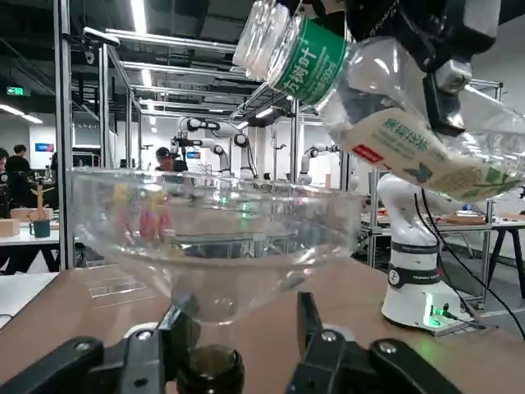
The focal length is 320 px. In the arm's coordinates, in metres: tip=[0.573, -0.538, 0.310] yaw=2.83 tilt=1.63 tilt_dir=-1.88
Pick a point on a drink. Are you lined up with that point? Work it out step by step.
Drink: pixel (385, 115)
Where the gripper would land if it went straight down: (247, 304)
Offset right in the picture ≈ 0.079 m
Offset up in the picture ≈ 0.038 m
Picture right, in the arm's axes = (cos(yaw), sin(yaw)) = (cos(2.83), sin(2.83)) = (-0.952, 0.307)
Picture up, in the arm's axes = (-sin(yaw), cos(yaw)) = (-0.307, -0.952)
Move = offset right * picture right + offset up * picture up = 0.079 * (-0.952, 0.307) + 0.038 * (-0.307, -0.952) = (-0.087, -0.012) m
Goal = tip + move = (0.573, -0.538) + (-0.087, -0.012) = (0.486, -0.550) m
Length of the move = sqrt((-0.087)^2 + (-0.012)^2) = 0.088 m
Lined up (within 0.02 m)? 0.088 >= 0.02, so no
